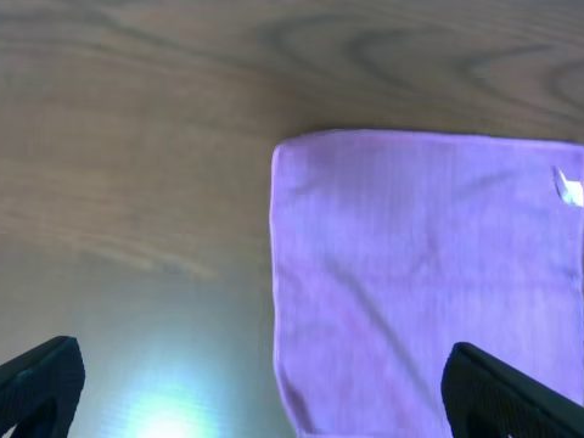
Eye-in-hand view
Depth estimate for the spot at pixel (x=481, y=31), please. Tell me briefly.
From the lens, the spot at pixel (x=481, y=31) is about 420 mm away.
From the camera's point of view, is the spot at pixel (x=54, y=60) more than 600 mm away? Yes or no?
No
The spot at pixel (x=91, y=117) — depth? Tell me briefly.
The estimated depth of the spot at pixel (x=91, y=117) from the camera is 375 mm.
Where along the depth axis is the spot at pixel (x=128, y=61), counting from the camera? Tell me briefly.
From the lens, the spot at pixel (x=128, y=61) is about 387 mm away.
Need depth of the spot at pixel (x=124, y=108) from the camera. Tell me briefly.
Relative to the camera, the spot at pixel (x=124, y=108) sits at a depth of 379 mm.
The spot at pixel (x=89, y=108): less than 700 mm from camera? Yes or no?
Yes
